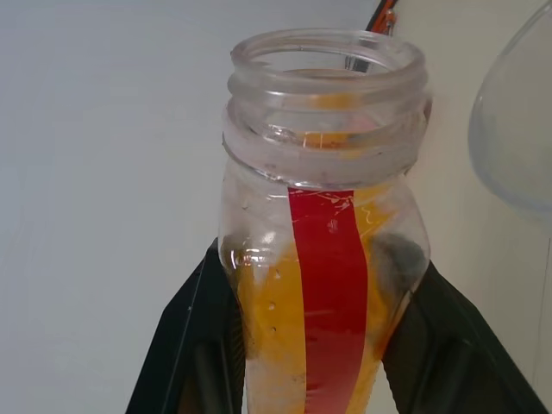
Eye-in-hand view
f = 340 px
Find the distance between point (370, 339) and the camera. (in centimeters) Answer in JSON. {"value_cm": 6.7}
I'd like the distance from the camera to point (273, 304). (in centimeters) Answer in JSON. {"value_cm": 6.2}
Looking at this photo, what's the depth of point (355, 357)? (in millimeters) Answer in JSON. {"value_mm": 68}
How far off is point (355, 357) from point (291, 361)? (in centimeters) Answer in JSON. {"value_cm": 1.3}
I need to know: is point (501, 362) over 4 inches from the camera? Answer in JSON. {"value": false}
